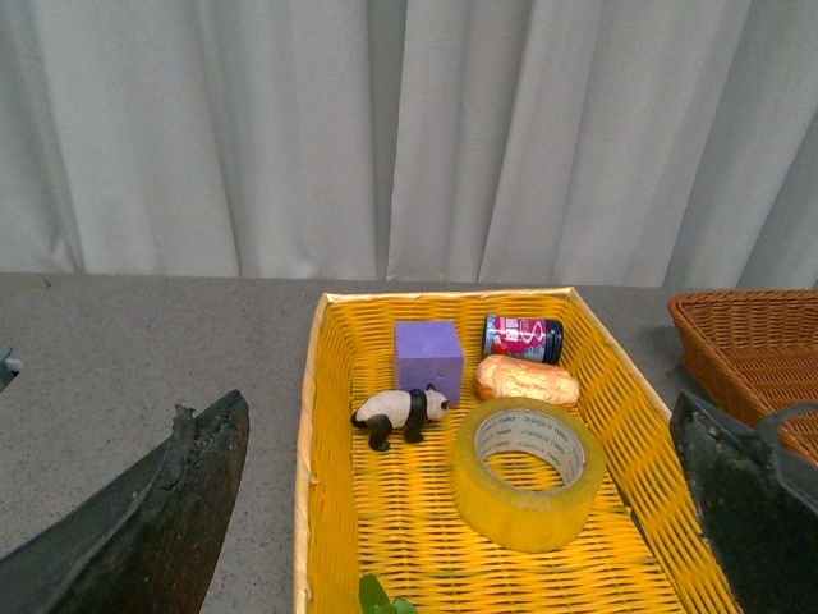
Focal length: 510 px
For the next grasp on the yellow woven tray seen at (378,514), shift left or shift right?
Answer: left
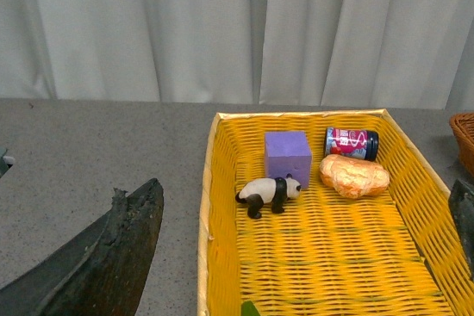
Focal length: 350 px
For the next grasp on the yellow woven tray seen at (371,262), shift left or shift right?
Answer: right
